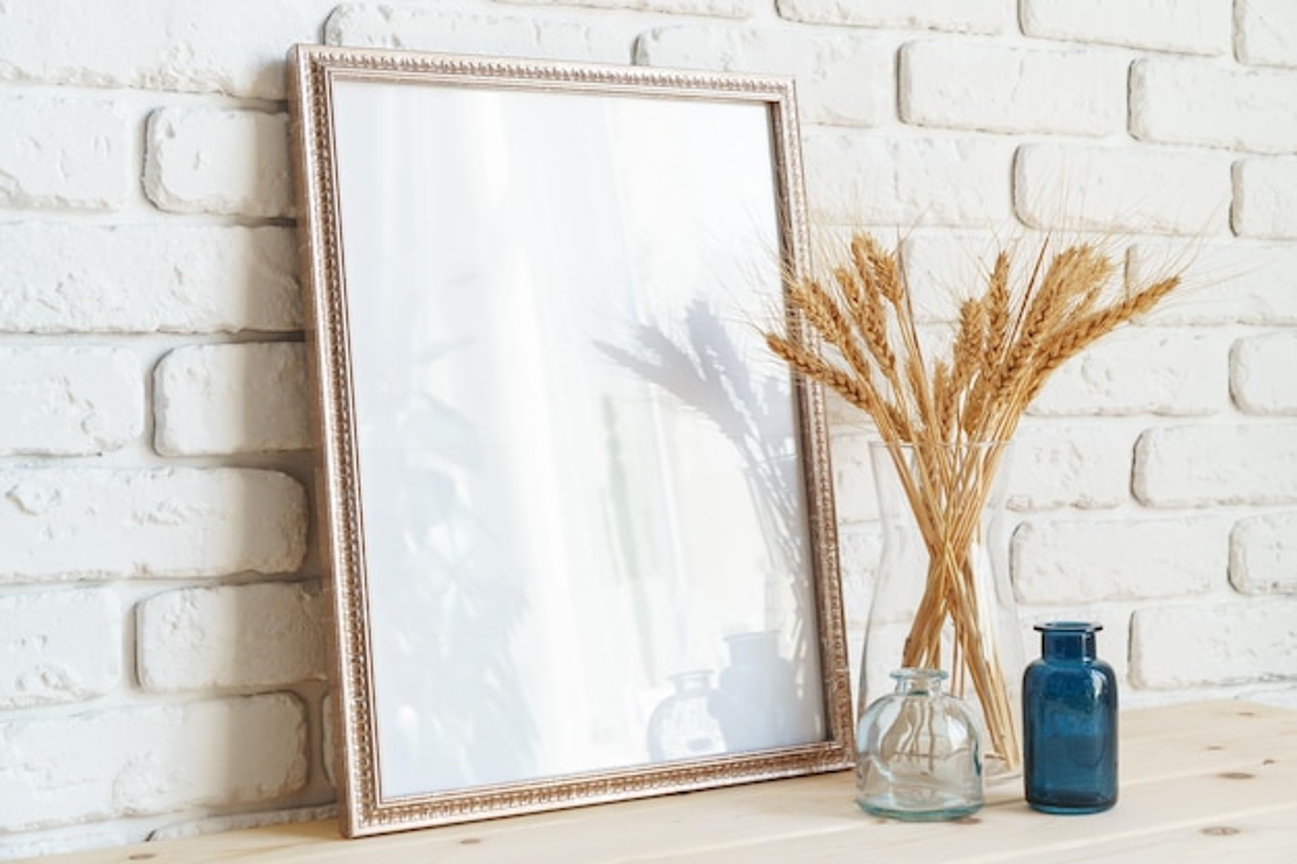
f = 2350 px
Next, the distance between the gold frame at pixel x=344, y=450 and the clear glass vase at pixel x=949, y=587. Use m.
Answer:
0.36 m.
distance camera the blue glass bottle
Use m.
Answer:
1.32 m.
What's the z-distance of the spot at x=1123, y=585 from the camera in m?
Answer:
1.60 m.
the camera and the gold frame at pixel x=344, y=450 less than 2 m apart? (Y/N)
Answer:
Y.
